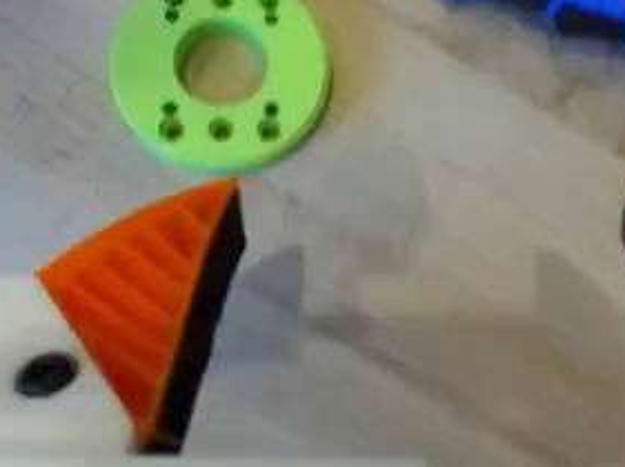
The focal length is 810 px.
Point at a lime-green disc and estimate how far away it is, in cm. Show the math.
Pixel: (223, 138)
Edge pixels: (110, 70), (330, 70)
Span in pixels = 330 - 110 = 220 px
Actual span ≈ 8.8 cm
Depth = focal length · actual span / span in pixels = 810 · 8.8 / 220 = 32.4 cm
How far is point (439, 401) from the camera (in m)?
0.339
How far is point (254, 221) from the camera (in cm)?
34.2
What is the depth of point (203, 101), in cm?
34.6
